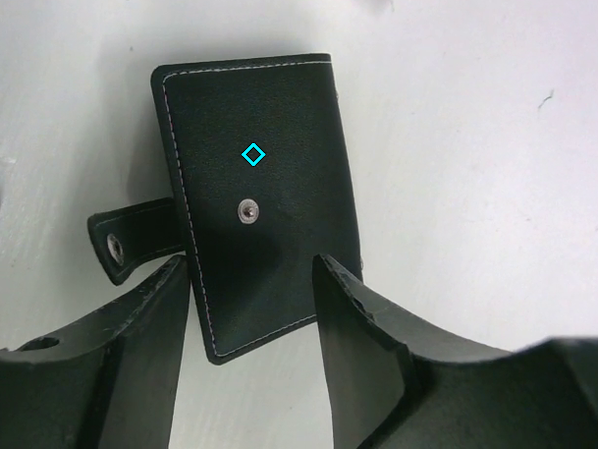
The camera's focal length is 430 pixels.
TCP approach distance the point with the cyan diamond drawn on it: 1 inch
